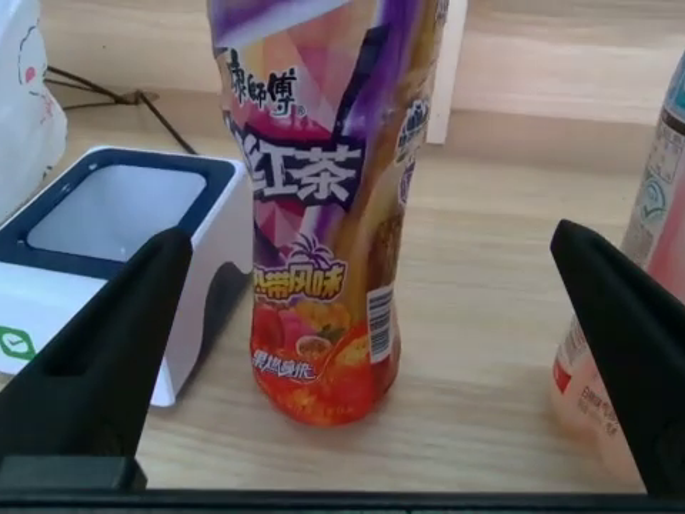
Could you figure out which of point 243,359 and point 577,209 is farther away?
point 577,209
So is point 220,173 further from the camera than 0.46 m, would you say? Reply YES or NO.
NO
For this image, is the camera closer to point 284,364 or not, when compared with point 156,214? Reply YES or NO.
YES
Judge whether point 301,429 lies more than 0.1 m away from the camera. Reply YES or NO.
YES
